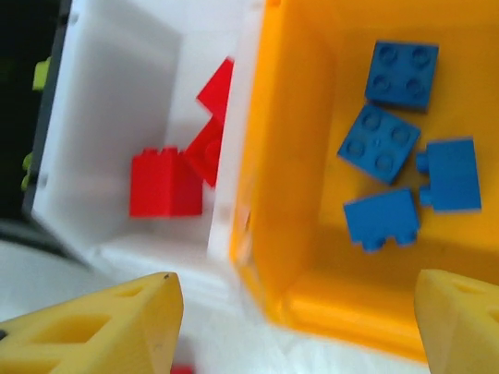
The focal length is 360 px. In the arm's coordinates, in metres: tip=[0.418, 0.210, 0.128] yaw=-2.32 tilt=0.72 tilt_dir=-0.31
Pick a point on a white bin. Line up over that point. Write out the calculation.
White bin: pixel (120, 78)
Going straight down, the gripper lands at: (369, 253)
Error right in the picture ≈ -0.136 m
Error up in the picture ≈ 0.103 m
Picture right, in the arm's axes = (cos(yaw), sin(yaw)) = (cos(-2.32), sin(-2.32)) = (-0.681, -0.732)
Picture up, in the arm's axes = (-sin(yaw), cos(yaw)) = (0.732, -0.681)
Move = error right * picture right + error up * picture up = -0.136 * (-0.681, -0.732) + 0.103 * (0.732, -0.681) = (0.168, 0.029) m
Goal = tip + move = (0.418, 0.210) + (0.168, 0.029) = (0.586, 0.239) m
Length of the move = sqrt(0.168^2 + 0.029^2) = 0.170 m
Lined up to begin with (within 0.02 m)? 0.170 >= 0.02, so no
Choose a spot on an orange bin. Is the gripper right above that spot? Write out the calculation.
Orange bin: pixel (286, 115)
Going straight down, the gripper lands at: (369, 253)
Error right in the picture ≈ -0.022 m
Error up in the picture ≈ 0.062 m
Picture right, in the arm's axes = (cos(yaw), sin(yaw)) = (cos(-2.32), sin(-2.32)) = (-0.681, -0.732)
Picture up, in the arm's axes = (-sin(yaw), cos(yaw)) = (0.732, -0.681)
Move = error right * picture right + error up * picture up = -0.022 * (-0.681, -0.732) + 0.062 * (0.732, -0.681) = (0.060, -0.026) m
Goal = tip + move = (0.418, 0.210) + (0.060, -0.026) = (0.478, 0.184) m
Length of the move = sqrt(0.060^2 + (-0.026)^2) = 0.065 m
Lined up (within 0.02 m)? 0.065 >= 0.02, so no
